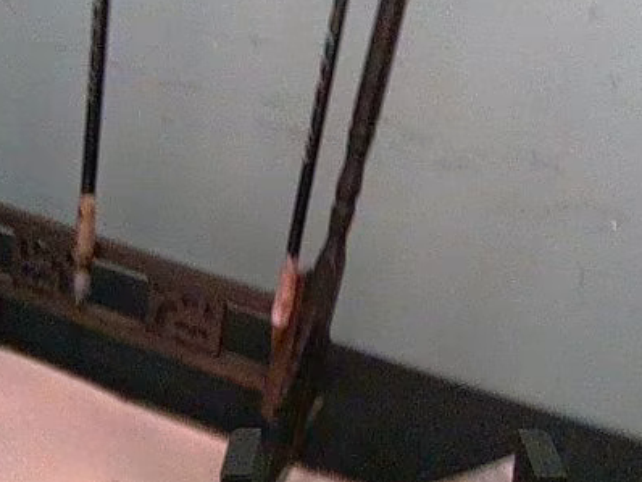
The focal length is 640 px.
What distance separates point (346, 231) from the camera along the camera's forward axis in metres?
0.316

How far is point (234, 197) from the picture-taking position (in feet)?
1.697

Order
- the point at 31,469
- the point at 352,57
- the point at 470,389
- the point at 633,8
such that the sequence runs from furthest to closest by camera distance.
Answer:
the point at 470,389
the point at 352,57
the point at 633,8
the point at 31,469

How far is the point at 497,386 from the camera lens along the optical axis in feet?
1.604

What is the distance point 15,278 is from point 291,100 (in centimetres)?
22.2

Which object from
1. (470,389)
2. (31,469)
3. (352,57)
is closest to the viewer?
(31,469)

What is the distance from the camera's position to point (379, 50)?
284mm

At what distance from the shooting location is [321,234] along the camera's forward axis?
1.643ft

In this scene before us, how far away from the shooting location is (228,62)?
48.4 cm

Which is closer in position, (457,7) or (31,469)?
(31,469)

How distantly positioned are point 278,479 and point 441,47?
0.295 m

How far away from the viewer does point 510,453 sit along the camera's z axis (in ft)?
1.381

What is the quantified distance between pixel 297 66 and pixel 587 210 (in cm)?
23.1

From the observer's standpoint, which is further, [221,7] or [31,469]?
[221,7]

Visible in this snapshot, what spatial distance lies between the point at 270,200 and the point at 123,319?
0.550 feet

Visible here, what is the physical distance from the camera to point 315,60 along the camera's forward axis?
46.2 cm

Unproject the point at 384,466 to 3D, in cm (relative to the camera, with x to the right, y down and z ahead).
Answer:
(4.0, 14.1, 39.1)

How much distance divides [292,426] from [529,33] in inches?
11.39

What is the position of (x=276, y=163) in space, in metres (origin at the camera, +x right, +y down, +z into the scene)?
(-0.034, -0.060, 0.497)

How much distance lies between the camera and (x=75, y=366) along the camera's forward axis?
42.3cm

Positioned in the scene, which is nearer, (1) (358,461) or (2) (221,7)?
(1) (358,461)

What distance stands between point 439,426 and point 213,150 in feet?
0.891

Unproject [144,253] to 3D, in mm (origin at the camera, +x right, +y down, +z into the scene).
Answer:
(-98, 7, 362)
